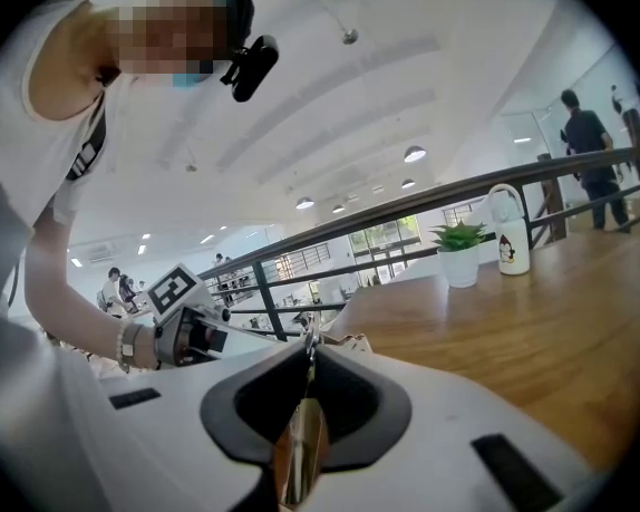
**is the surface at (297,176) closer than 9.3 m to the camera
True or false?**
true

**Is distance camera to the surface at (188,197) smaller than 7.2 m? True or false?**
true

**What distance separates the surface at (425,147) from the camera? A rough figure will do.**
4.3 m

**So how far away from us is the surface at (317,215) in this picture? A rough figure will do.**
7.1 m

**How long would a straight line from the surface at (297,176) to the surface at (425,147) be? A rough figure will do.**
4.3 m

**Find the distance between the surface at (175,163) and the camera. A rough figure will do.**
2.6 m

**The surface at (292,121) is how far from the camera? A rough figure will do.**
3.0 m

